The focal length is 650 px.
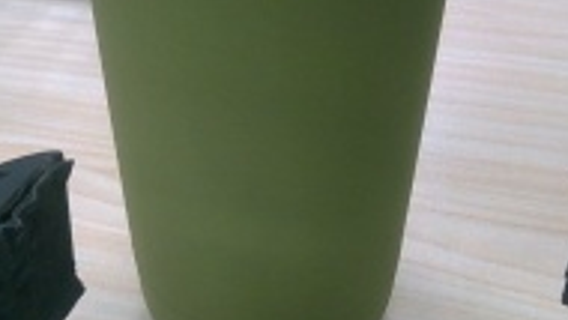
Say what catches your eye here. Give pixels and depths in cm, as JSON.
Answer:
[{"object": "green bottle", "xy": [273, 64], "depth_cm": 10.9}]

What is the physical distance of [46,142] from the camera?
244 mm

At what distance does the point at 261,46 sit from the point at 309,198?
0.035 m

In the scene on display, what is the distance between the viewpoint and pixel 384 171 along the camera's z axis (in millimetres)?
133

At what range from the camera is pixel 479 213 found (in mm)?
220

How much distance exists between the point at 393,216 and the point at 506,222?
0.279 feet

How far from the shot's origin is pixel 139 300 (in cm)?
18.6

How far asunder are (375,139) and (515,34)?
23.2cm

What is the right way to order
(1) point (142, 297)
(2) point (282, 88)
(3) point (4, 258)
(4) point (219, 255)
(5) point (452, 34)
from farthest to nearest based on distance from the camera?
(5) point (452, 34), (1) point (142, 297), (4) point (219, 255), (2) point (282, 88), (3) point (4, 258)

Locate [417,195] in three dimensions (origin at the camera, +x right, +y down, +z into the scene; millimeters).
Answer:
(46, 12, 227)

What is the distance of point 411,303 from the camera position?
0.189 meters

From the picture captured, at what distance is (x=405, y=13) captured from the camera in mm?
111

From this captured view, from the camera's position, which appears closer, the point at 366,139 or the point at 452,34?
the point at 366,139

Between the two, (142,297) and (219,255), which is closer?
(219,255)

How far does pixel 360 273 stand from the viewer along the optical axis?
150mm

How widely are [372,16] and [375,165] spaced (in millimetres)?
34

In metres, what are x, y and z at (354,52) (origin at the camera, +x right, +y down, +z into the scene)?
(0.012, -0.018, 0.110)

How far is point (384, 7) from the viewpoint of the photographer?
0.352 feet
